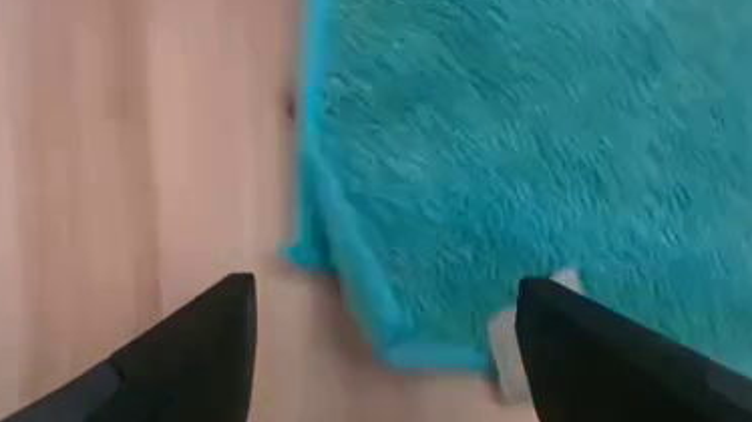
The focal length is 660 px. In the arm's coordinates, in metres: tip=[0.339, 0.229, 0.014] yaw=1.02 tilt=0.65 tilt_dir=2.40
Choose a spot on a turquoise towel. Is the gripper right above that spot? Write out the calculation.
Turquoise towel: at (646, 59)
Spot straight below the gripper: (375, 314)
Error right in the image ≈ 0.067 m
Error up in the image ≈ 0.062 m
Image right, in the arm's axes = (cos(yaw), sin(yaw)) = (cos(1.02), sin(1.02)) = (0.523, 0.852)
Image up, in the arm's axes = (-sin(yaw), cos(yaw)) = (-0.852, 0.523)
Move = error right × image right + error up × image up = 0.067 × (0.523, 0.852) + 0.062 × (-0.852, 0.523) = (-0.018, 0.090) m
Target = tip + move = (0.339, 0.229) + (-0.018, 0.090) = (0.321, 0.319) m
Distance to move = √((-0.018)² + 0.090²) = 0.092 m
Lined up (within 0.02 m)? 0.092 ≥ 0.02, so no
